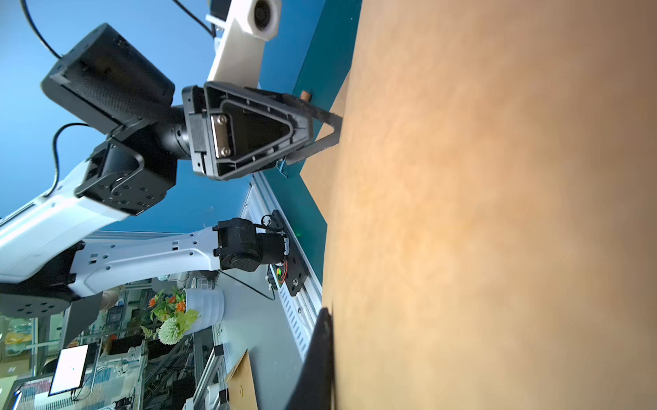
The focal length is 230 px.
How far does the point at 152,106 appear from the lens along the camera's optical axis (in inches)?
7.78

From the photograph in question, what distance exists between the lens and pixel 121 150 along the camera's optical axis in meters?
0.217

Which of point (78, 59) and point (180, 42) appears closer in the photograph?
point (78, 59)

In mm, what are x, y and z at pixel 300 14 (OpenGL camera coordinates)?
(-70, 406, -566)

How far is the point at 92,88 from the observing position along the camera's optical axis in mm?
174

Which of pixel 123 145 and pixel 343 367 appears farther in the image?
pixel 123 145

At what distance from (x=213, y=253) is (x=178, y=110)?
0.907 feet

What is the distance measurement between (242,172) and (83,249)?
365 millimetres

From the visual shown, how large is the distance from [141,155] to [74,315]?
3.103 ft

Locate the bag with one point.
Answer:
(498,213)

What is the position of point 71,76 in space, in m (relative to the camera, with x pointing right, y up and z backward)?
(-0.189, 0.078, -0.168)

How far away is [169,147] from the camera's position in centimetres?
21.7

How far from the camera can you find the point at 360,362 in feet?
0.211

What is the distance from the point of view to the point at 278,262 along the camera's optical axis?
1.664ft

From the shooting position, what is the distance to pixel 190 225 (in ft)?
2.498

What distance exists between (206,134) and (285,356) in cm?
47.0

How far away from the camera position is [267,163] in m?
0.182

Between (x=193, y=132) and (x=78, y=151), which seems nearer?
(x=193, y=132)
